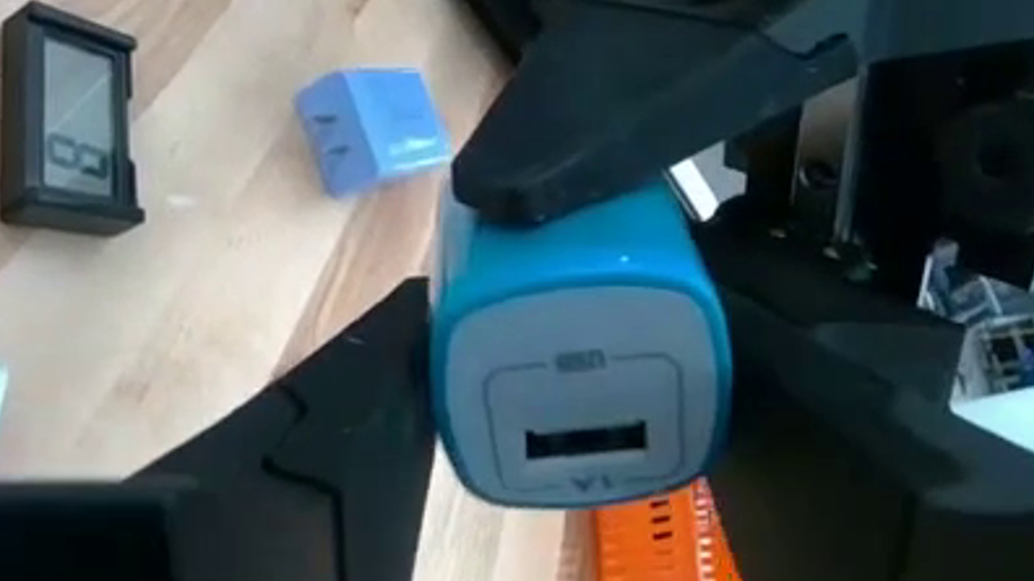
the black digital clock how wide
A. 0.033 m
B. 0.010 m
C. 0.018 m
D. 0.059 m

A

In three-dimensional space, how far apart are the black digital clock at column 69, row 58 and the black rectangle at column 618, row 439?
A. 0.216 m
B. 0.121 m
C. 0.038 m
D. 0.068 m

A

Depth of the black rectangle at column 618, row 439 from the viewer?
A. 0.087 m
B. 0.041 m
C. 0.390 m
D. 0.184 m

A

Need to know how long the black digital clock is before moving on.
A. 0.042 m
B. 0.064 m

B

